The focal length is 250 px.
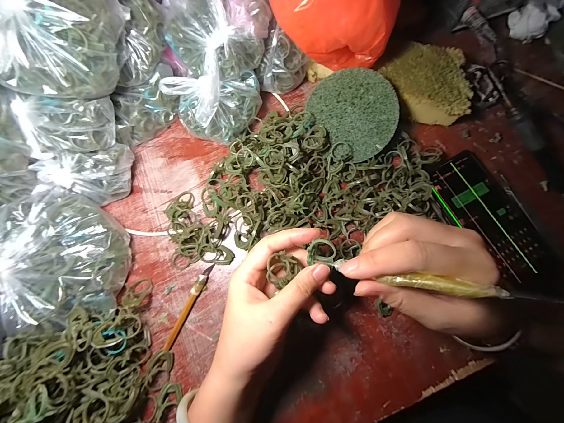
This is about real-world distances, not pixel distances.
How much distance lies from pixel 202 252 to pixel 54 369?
0.517 feet

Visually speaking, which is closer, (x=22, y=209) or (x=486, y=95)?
(x=22, y=209)

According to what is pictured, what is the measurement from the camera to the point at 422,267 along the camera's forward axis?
152 millimetres

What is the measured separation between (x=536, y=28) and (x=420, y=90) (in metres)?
0.220

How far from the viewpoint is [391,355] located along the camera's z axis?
10.37 inches

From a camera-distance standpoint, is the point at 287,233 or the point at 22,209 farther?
the point at 22,209

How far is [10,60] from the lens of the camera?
21.1 cm

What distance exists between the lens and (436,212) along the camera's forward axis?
0.961 feet

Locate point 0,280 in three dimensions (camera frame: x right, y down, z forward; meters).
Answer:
(-0.254, 0.062, 0.222)

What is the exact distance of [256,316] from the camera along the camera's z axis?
192 millimetres

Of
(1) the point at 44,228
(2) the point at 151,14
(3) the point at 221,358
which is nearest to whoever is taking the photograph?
(3) the point at 221,358

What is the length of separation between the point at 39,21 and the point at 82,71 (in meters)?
0.039

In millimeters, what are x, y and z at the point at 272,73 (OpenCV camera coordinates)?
(-12, -180, 323)

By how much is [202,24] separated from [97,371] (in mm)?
366

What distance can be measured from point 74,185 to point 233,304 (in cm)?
22.9

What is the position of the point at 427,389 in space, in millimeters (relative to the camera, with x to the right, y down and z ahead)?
(152, 186, 256)

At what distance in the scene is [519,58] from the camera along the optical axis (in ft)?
1.212

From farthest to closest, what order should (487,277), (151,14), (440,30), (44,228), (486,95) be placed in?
(440,30), (486,95), (151,14), (44,228), (487,277)

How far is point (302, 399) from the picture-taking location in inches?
10.05

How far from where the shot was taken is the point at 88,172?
0.270 metres

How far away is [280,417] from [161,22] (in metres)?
0.446

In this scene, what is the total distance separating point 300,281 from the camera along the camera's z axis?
20.5cm

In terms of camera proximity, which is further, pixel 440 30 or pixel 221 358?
pixel 440 30
